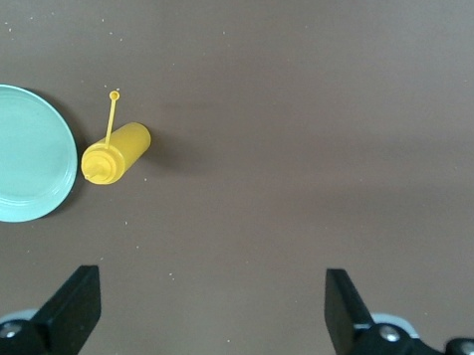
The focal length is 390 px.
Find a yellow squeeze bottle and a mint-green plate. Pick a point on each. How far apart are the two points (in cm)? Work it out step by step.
Yellow squeeze bottle: at (112, 155), depth ≈ 41.5 cm
Mint-green plate: at (5, 155), depth ≈ 55.5 cm
Offset across the image ≈ 20.3 cm
Depth offset = 55.5 - 41.5 = 14.0 cm
Straight-line distance = √(offset across the image² + depth offset²) = √(20.3² + 14.0²) = 24.7 cm
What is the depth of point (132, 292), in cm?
60.8
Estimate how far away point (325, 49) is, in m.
0.536
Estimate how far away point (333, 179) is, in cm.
57.4
